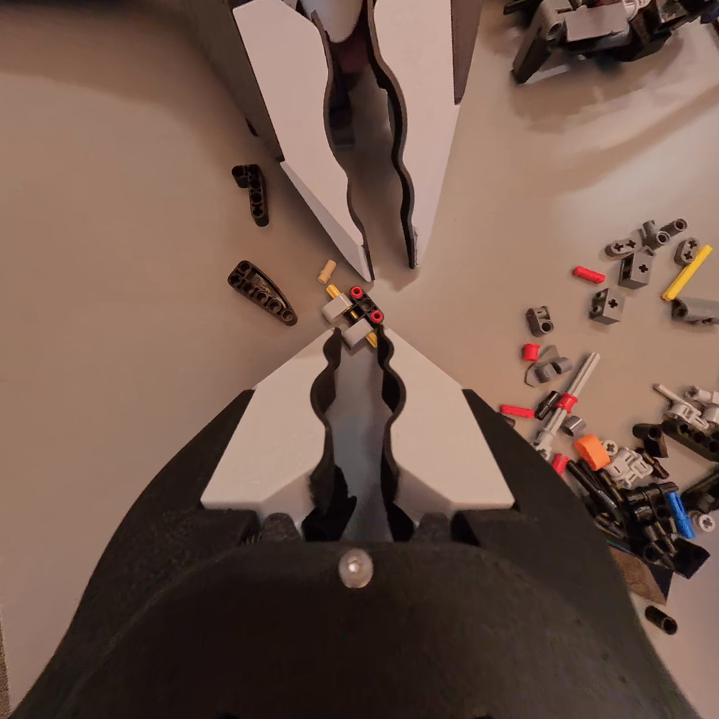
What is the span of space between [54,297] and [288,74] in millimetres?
156

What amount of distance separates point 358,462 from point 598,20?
250 millimetres

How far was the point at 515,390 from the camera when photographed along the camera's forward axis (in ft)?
0.51

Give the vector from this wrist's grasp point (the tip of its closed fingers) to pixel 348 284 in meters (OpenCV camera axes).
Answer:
(-0.007, -0.025, 0.008)

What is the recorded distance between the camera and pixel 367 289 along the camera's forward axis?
6.30 inches

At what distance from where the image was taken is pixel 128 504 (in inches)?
5.57

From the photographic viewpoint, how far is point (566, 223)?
168 millimetres

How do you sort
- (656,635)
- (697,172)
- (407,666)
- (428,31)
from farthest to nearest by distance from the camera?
(697,172) → (656,635) → (428,31) → (407,666)

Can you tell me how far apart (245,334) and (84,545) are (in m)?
0.12

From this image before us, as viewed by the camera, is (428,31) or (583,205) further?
(583,205)

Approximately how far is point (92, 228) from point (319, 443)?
0.596 feet

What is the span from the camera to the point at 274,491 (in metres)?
0.06

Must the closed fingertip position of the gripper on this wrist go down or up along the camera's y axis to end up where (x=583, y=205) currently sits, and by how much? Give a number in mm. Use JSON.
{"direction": "up", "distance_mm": 72}

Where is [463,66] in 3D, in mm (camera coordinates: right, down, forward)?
(36, -102, 105)

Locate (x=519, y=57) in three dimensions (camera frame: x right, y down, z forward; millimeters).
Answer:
(91, -172, 172)

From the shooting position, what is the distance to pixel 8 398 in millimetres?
147

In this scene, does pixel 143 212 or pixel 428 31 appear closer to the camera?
pixel 428 31

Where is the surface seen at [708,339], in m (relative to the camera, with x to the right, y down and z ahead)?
(0.185, -0.011, 0.160)

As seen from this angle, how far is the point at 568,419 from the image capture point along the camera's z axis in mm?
149

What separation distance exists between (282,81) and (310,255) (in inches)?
2.79

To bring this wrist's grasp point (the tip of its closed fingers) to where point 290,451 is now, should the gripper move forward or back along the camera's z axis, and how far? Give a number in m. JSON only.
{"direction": "back", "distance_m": 0.079}

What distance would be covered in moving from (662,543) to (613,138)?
218mm

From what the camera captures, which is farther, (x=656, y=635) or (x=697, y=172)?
(x=697, y=172)

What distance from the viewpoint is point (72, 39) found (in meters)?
0.18

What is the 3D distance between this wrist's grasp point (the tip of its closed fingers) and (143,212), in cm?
13.4

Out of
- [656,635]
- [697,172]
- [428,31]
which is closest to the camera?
[428,31]

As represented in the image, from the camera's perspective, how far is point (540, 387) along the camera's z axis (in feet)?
0.51
